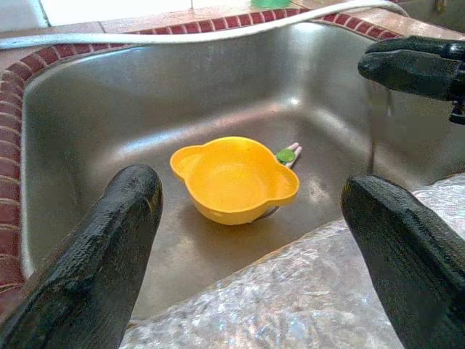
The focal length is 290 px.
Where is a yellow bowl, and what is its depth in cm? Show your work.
Location: (235, 178)
Edge pixels: (191, 198), (275, 156)
Span in the image = sqrt((275 - 191)^2 + (198 - 156)^2) = 94 px
True span: about 11.0 cm
Distance = focal length * true span / span in the image = 290 * 11.0 / 94 = 33.9 cm
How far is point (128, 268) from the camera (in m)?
0.073
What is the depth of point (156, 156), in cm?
39.9
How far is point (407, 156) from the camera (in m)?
0.381
